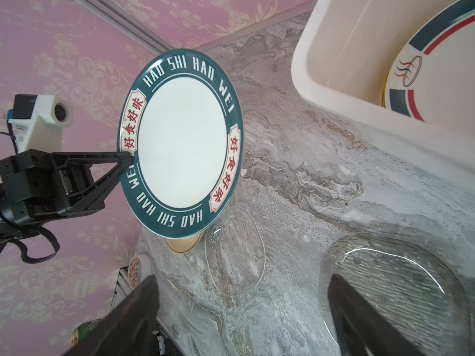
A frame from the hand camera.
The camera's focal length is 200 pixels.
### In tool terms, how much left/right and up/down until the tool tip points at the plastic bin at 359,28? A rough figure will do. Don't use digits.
right: one hundred eighteen millimetres, up: one hundred seventeen millimetres

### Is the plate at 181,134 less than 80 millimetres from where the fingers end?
no

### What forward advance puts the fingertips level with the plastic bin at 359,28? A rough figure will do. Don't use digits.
one hundred eighty-one millimetres

